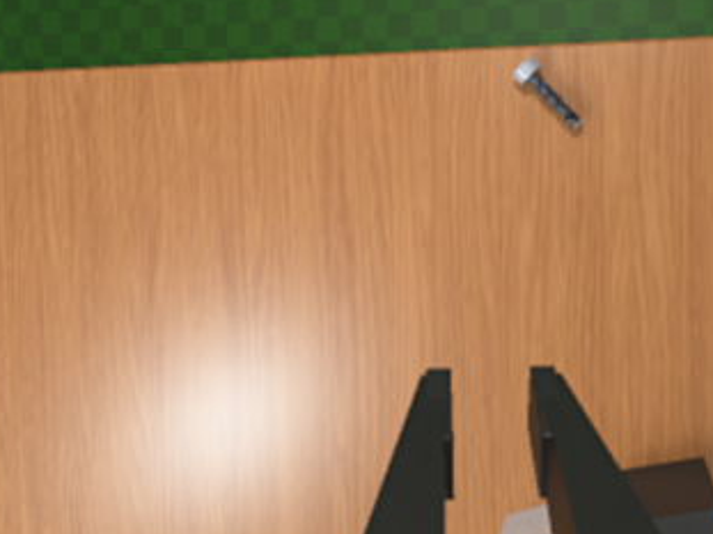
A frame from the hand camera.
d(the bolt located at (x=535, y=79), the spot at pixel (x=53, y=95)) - 0.320 m
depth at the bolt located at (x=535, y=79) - 0.372 m
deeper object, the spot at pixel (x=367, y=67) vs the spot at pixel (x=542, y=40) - the spot at pixel (x=542, y=40)
